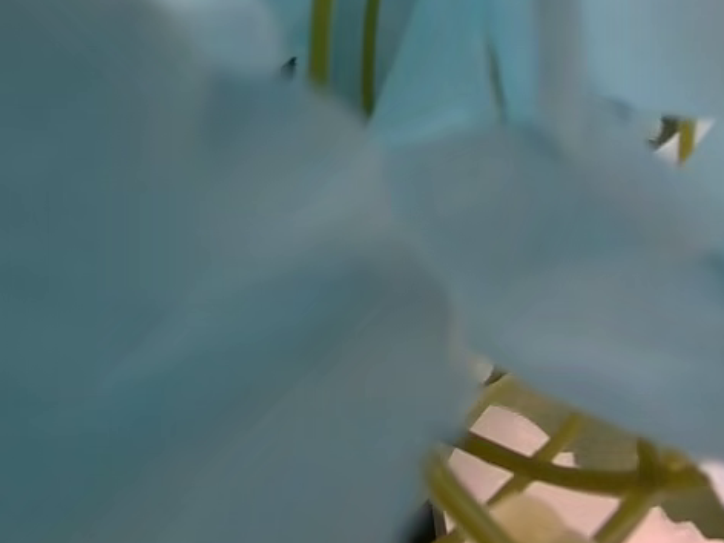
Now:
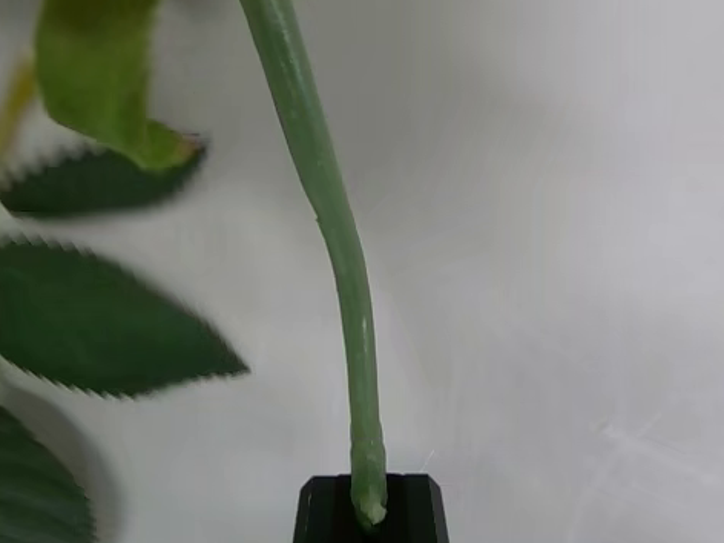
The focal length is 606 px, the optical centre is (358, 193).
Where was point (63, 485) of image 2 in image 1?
out of view
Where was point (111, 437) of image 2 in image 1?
out of view
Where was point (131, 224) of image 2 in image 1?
out of view
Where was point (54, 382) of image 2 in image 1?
out of view
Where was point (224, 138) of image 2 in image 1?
out of view
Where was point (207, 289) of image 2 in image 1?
out of view
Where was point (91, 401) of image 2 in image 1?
out of view
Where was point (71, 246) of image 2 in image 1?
out of view
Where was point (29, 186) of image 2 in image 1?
out of view
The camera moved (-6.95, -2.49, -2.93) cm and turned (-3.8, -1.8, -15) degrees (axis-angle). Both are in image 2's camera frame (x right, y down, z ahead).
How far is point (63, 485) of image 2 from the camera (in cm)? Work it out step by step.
Match in image 1: out of view, so can't triangulate
Depth ≈ 13.4 cm
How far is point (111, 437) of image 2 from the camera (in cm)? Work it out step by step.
Match in image 1: out of view, so can't triangulate
Depth ≈ 14.0 cm
